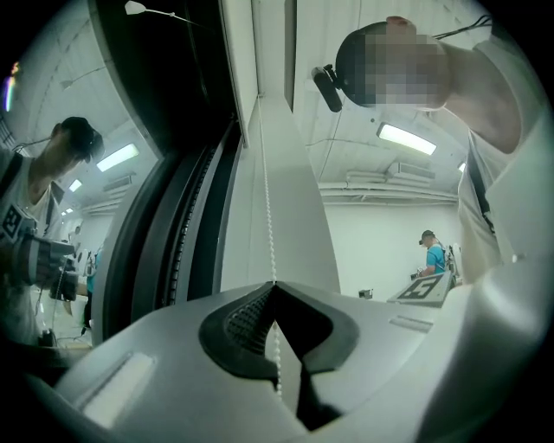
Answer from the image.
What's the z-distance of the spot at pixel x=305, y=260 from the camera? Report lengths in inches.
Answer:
~9.7 inches
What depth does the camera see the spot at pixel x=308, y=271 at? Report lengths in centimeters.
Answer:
~23.5 centimeters
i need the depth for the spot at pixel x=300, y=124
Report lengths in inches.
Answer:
~52.5 inches
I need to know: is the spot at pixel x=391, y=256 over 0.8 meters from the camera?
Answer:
Yep
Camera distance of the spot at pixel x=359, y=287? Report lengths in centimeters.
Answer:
~167.3 centimeters
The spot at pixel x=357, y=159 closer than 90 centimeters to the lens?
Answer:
Nope
